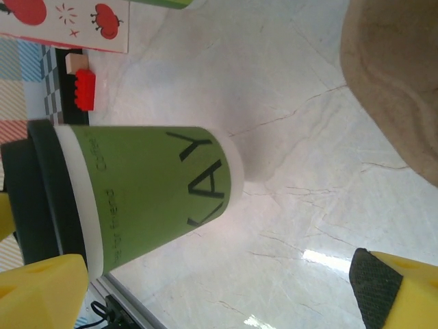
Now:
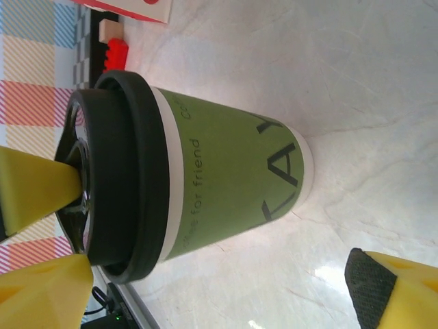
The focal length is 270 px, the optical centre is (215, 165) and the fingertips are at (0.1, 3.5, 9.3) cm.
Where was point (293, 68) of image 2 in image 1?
[226, 82]
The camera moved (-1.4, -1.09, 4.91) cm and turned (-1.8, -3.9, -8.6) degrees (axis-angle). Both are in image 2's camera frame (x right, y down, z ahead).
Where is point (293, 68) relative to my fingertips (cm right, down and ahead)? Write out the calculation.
Match in image 1: (226, 82)
Lens distortion: small
Corrected for the turn = (226, 82) rotated by (1.8, 3.9, 8.6) degrees = (258, 76)
Parallax in x = 258 − 293 = -35 px
Pixels from centre = 258 − 215 = 43 px
Depth = (focal length × move right − pixels from centre × move ahead) ÷ parallax = (270 × (-1.4) − 43 × 4.91) ÷ (-35) = (-378 − 211.13) ÷ (-35) = -589.13 ÷ (-35) = 16.8 cm
Right of the camera = (x − centre x) × depth ÷ focal length = (293 − 215) × 16.8 ÷ 270 = 4.9 cm
Down from the camera = (y − centre y) × depth ÷ focal length = (68 − 165) × 16.8 ÷ 270 = -6.0 cm
Offset = (right, down, depth) − fingertips = (4.9, -6.0, 16.8) − (0.1, 3.5, 9.3) = (4.8, -9.5, 7.5) cm
Between the fingers? no
